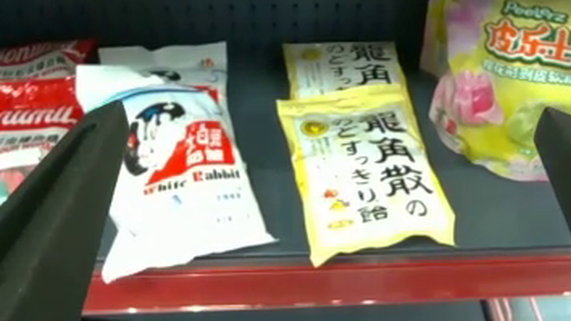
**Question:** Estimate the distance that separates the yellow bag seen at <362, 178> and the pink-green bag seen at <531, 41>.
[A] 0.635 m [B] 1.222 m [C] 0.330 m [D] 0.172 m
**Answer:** D

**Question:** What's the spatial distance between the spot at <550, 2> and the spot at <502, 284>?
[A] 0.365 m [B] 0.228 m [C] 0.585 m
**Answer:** B

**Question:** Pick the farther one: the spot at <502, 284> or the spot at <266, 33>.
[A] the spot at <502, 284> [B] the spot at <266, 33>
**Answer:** B

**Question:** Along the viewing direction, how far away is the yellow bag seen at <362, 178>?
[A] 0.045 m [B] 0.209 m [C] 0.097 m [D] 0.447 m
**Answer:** D

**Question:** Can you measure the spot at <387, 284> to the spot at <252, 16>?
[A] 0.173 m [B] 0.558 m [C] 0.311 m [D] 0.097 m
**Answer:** C

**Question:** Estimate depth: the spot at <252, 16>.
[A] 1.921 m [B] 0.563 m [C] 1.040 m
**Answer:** B

